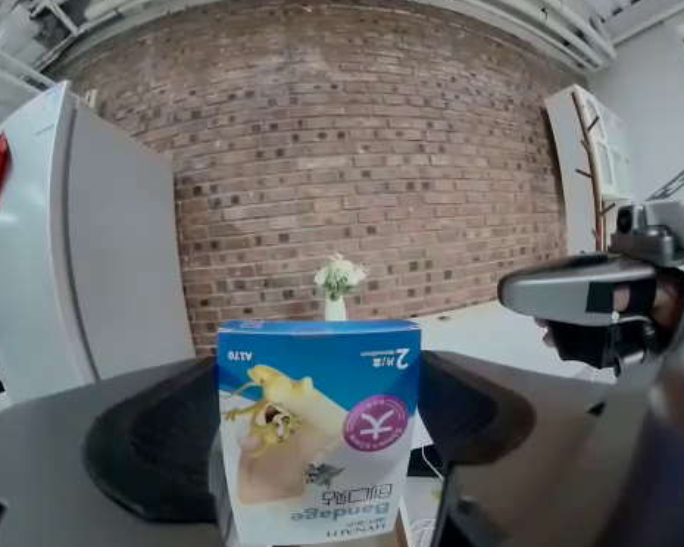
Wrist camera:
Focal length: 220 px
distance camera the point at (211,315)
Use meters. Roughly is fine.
Maybe 0.88 meters.
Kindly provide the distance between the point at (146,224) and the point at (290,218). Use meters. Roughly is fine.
~0.53 meters
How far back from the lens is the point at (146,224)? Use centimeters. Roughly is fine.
Somewhere near 54 centimeters.
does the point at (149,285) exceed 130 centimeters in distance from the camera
No
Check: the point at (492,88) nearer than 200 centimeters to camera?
Yes
